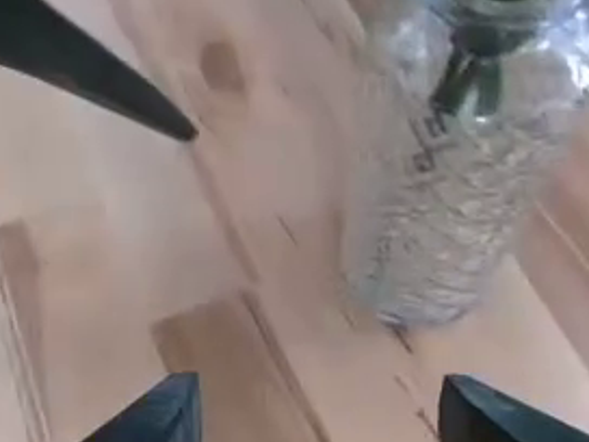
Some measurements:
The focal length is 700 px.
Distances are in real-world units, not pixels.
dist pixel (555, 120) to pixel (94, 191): 0.18 m
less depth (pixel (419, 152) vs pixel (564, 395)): pixel (419, 152)
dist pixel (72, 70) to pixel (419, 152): 0.09 m
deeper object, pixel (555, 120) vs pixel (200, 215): pixel (200, 215)
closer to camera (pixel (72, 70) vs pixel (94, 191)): pixel (72, 70)
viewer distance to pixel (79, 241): 0.27 m
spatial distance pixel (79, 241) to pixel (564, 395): 0.18 m
